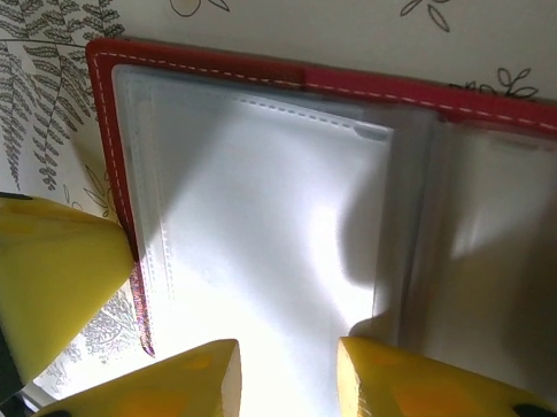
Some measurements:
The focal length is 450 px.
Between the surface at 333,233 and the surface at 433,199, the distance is 2.1 cm.
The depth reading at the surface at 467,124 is 7.1 cm.
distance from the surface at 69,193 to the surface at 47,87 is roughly 3.5 cm
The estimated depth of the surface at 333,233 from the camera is 9.0 cm.
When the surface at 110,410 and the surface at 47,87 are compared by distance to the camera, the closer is the surface at 110,410.
